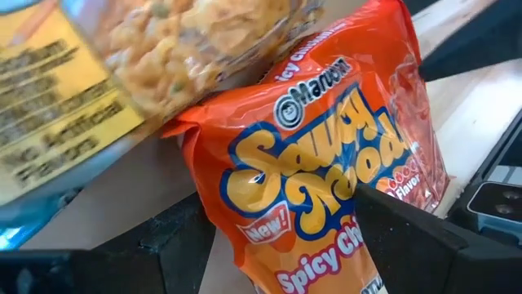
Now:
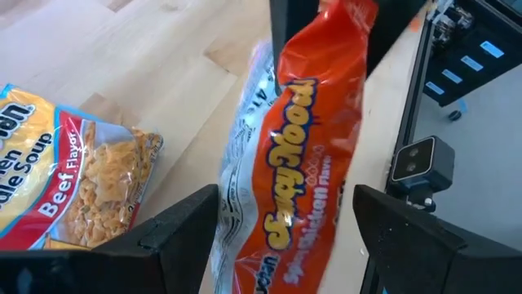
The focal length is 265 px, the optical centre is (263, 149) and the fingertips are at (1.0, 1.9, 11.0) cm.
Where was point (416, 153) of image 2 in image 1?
[514, 198]
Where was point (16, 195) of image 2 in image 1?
out of view
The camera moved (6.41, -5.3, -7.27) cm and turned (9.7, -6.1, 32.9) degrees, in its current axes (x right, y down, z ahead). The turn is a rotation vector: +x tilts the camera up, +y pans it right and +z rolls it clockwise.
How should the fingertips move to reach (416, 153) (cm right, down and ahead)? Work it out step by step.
In image 1: (514, 198)
Lens distortion: small
With the camera's turn undone = (514, 198) rotated by (-9.7, 6.1, -32.9) degrees = (569, 79)
Disparity in x = 569 - 416 = 153 px
Pixels from centre = 569 - 263 = 306 px
Depth = (focal length * move right - pixels from centre * move ahead) / disparity = (265 * 6.41 - 306 * (-7.27)) / 153 = (1698.65 - (-2224.62)) / 153 = 3923.27 / 153 = 25.6 cm
Right of the camera = (x - centre x) * depth / focal length = (416 - 263) * 25.6 / 265 = 14.8 cm
Down from the camera = (y - centre y) * depth / focal length = (153 - 149) * 25.6 / 265 = 0.4 cm
From the fingertips = (right, down, depth) - fingertips = (14.8, 0.4, 25.6) - (1.0, 1.9, 11.0) = (13.8, -1.5, 14.6) cm
If I closed now, would that point be between the fingertips? no
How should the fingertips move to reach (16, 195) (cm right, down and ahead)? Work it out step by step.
In image 1: out of view, so can't triangulate
Estimated depth ~ 14.9 cm
Right of the camera = (x - centre x) * depth / focal length = (16 - 263) * 14.9 / 265 = -13.9 cm
Down from the camera = (y - centre y) * depth / focal length = (195 - 149) * 14.9 / 265 = 2.6 cm
From the fingertips = (right, down, depth) - fingertips = (-13.9, 2.6, 14.9) - (1.0, 1.9, 11.0) = (-14.9, 0.7, 3.9) cm
If I closed now, would that point be between the fingertips? no
